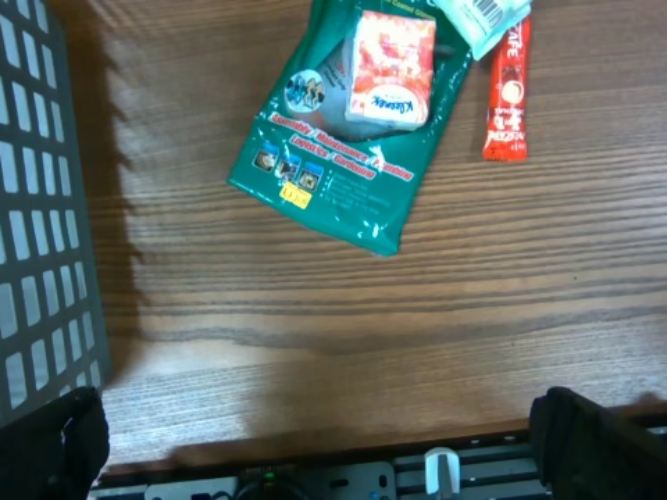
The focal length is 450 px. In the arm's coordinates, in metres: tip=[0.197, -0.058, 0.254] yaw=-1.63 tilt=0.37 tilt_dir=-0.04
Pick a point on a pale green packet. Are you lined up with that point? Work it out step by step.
Pale green packet: at (480, 21)
Where the gripper would land: (326, 265)
Error right in the picture ≈ 0.106 m
Error up in the picture ≈ 0.177 m
Picture right, in the arm's axes = (cos(yaw), sin(yaw)) = (cos(-1.63), sin(-1.63)) = (-0.059, -0.998)
Picture up, in the arm's axes = (-sin(yaw), cos(yaw)) = (0.998, -0.059)
Move = error right × picture right + error up × picture up = 0.106 × (-0.059, -0.998) + 0.177 × (0.998, -0.059) = (0.170, -0.116) m
New position = tip + move = (0.197, -0.058) + (0.170, -0.116) = (0.367, -0.174) m
Length of the move = √(0.170² + (-0.116)²) = 0.206 m
Lined up (within 0.02 m)? 0.206 ≥ 0.02, so no
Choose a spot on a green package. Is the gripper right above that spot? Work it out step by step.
Green package: at (334, 168)
Where the gripper would land: (326, 265)
Error right in the picture ≈ 0.006 m
Error up in the picture ≈ 0.074 m
Picture right, in the arm's axes = (cos(yaw), sin(yaw)) = (cos(-1.63), sin(-1.63)) = (-0.059, -0.998)
Picture up, in the arm's axes = (-sin(yaw), cos(yaw)) = (0.998, -0.059)
Move = error right × picture right + error up × picture up = 0.006 × (-0.059, -0.998) + 0.074 × (0.998, -0.059) = (0.073, -0.010) m
New position = tip + move = (0.197, -0.058) + (0.073, -0.010) = (0.270, -0.068) m
Length of the move = √(0.073² + (-0.010)²) = 0.074 m
Lined up (within 0.02 m)? 0.074 ≥ 0.02, so no
